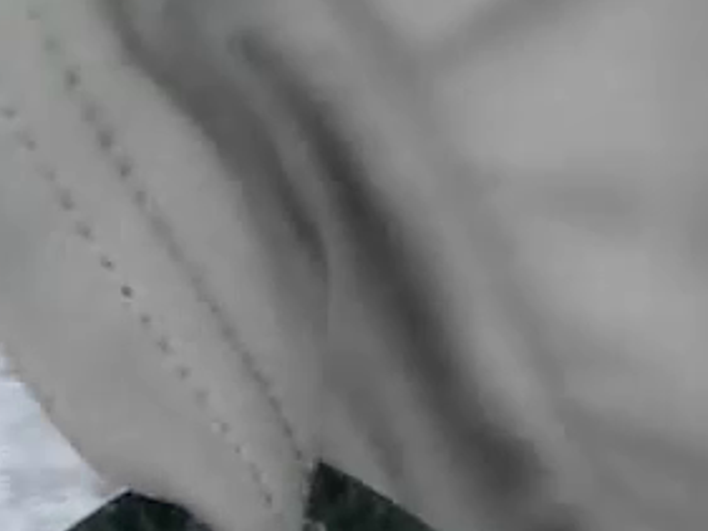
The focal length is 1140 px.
distance from camera to the point at 248,507? (in inches) Just the number.
Answer:
4.9
Which is nearer to the camera, would you say: the point at 81,507 or the point at 6,64?
Answer:
point at 6,64
Identify the one closer to the camera: the point at 64,49 or the point at 573,519.
Answer:
point at 64,49
